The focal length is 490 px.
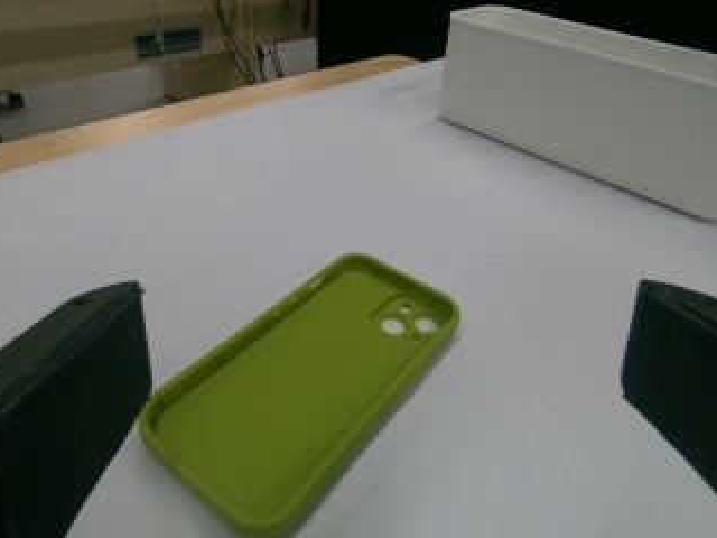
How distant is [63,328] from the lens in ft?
0.222

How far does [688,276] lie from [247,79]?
1.609m

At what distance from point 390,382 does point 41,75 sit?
1429mm

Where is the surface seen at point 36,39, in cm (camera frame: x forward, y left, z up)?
(117.8, 81.1, 58.0)

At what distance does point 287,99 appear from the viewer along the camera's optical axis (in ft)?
1.626

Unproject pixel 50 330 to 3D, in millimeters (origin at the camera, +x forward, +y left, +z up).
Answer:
(67, 44, -9)

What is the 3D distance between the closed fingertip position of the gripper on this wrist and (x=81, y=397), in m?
0.065

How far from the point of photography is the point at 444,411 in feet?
0.716

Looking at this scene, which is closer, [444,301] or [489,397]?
[489,397]

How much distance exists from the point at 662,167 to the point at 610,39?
143 millimetres

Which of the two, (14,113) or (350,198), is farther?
(14,113)

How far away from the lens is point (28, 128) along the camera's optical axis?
1.669 m

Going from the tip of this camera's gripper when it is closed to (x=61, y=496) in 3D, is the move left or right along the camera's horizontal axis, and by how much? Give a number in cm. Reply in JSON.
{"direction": "left", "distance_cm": 4.3}

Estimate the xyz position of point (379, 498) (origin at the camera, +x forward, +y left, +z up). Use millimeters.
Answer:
(183, -8, -86)

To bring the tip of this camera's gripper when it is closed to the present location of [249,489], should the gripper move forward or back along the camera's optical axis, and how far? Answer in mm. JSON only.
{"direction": "forward", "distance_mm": 65}

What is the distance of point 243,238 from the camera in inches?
11.92

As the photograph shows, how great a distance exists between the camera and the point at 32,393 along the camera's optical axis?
57 mm

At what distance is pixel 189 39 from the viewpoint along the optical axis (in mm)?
1454

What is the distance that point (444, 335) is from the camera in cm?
24.1

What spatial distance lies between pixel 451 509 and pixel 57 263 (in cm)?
24.1

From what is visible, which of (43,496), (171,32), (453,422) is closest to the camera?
(43,496)

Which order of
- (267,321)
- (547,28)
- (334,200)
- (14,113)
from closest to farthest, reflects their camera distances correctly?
(267,321)
(334,200)
(547,28)
(14,113)

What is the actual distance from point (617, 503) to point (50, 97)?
7.589ft

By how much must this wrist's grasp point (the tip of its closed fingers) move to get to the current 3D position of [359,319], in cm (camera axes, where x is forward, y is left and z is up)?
(14.0, 0.4, -1.9)

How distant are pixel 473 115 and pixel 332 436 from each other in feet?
1.170

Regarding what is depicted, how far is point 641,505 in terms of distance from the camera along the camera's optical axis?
7.64 inches

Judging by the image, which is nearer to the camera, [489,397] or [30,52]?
[489,397]
